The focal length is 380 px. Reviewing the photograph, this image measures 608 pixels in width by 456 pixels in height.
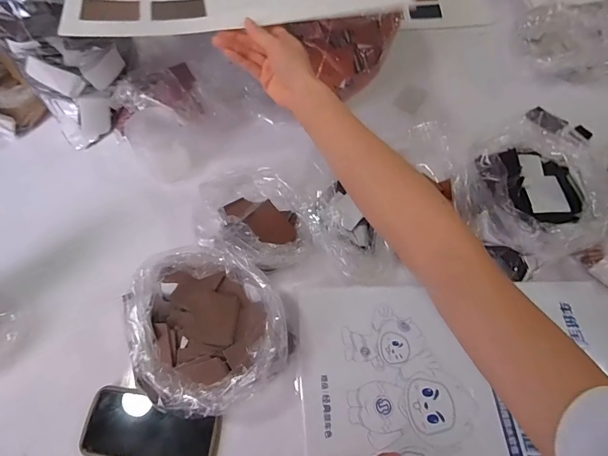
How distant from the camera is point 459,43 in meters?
0.761

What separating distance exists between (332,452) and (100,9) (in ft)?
1.983

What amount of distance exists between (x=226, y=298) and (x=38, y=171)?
1.510 ft

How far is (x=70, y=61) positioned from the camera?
572mm

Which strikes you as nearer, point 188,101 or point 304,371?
point 304,371

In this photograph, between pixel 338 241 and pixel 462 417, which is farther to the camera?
pixel 338 241

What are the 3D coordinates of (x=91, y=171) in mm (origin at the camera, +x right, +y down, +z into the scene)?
(-393, -104, 658)

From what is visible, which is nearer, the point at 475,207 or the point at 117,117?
the point at 475,207

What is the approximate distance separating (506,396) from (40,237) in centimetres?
67.4

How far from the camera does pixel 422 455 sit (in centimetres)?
44.8

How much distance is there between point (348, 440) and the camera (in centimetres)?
44.8

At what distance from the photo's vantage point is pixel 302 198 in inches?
22.34

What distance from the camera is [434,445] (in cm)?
45.4

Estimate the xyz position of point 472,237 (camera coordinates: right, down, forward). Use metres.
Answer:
(0.138, 0.008, 0.325)

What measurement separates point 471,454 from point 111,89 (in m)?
0.761

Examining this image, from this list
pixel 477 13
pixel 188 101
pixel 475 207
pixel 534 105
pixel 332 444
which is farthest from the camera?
pixel 477 13

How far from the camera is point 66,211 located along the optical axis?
0.622 meters

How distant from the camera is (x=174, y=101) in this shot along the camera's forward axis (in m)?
0.633

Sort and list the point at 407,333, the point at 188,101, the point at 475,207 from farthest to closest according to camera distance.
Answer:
1. the point at 188,101
2. the point at 475,207
3. the point at 407,333

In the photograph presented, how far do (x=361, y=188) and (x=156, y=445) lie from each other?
39.9 cm

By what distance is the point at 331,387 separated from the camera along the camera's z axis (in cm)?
47.3

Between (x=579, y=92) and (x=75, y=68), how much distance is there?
35.49 inches

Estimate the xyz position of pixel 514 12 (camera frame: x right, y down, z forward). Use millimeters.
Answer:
(433, -448, 823)
